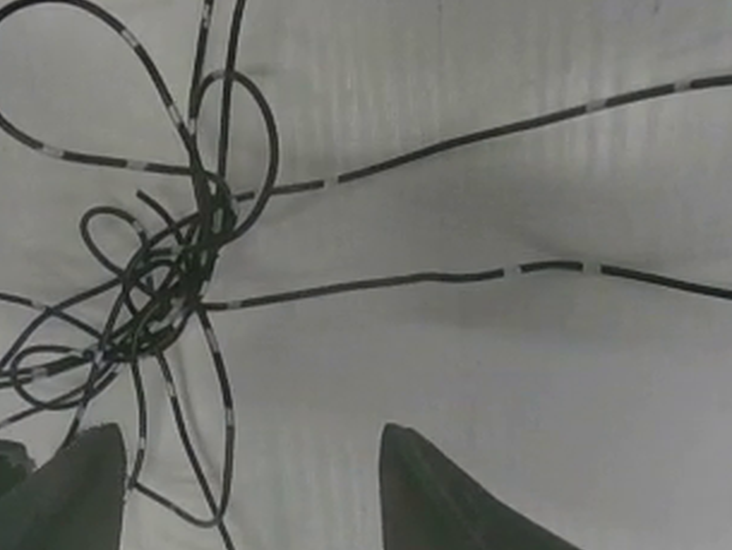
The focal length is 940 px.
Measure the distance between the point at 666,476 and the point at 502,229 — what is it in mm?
53

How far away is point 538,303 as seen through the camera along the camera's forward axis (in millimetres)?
173

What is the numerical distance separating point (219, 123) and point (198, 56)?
0.045ft

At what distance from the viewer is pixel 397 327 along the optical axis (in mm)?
181

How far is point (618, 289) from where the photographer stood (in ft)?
0.553

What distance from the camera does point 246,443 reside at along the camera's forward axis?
0.640 feet

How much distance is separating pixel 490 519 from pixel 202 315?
0.104 m

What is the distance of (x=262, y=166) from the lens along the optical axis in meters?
0.184

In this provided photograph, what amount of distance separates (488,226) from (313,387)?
0.156 ft

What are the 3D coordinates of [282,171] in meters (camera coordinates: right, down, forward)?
(-0.016, -0.020, 0.183)

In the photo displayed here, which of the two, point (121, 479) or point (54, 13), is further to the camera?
point (54, 13)

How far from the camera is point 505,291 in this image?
0.174 metres

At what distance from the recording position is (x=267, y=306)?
0.188 metres

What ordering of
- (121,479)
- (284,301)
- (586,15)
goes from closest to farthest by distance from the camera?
(121,479) < (586,15) < (284,301)

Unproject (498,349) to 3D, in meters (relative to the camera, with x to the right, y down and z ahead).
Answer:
(0.024, 0.013, 0.176)

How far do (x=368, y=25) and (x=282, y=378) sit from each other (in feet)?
0.230

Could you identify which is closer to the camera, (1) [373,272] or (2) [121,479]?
(2) [121,479]

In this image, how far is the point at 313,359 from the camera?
7.38 inches

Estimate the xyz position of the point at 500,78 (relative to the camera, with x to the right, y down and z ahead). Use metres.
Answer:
(0.023, -0.034, 0.169)

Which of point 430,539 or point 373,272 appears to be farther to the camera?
point 373,272

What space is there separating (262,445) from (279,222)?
4.7 cm

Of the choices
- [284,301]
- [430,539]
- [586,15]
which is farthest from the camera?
[284,301]

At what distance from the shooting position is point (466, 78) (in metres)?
0.170
